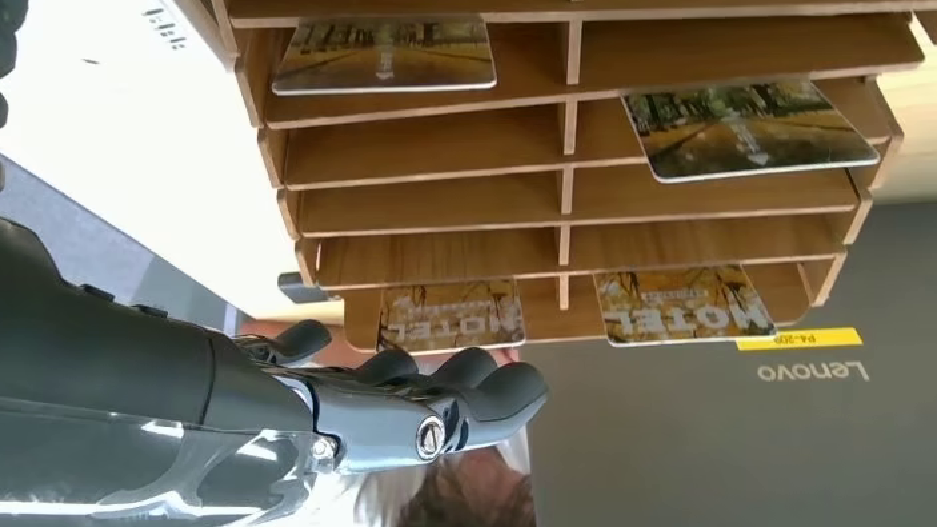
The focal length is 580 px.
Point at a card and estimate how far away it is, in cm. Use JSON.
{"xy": [717, 131], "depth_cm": 15.6}
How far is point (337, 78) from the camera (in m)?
0.14
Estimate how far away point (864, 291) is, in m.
0.38
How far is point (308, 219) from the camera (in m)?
0.22
